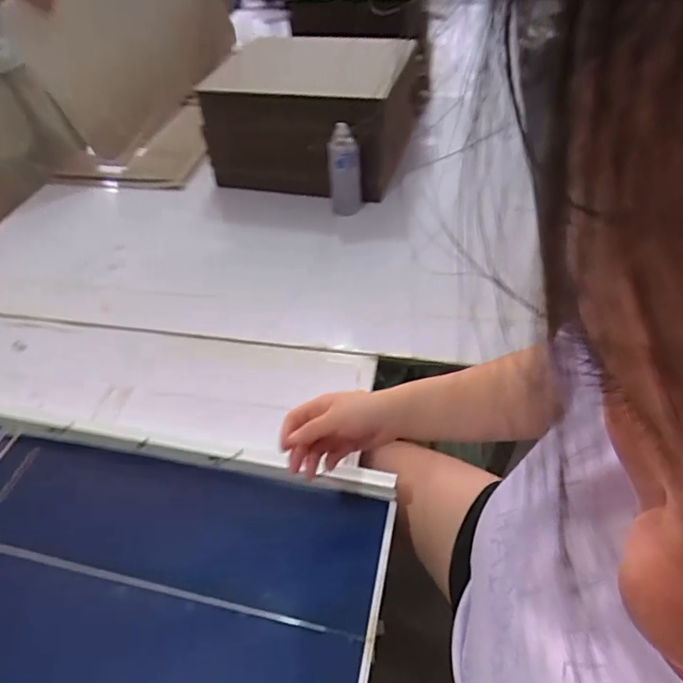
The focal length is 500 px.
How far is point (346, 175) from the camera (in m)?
1.024
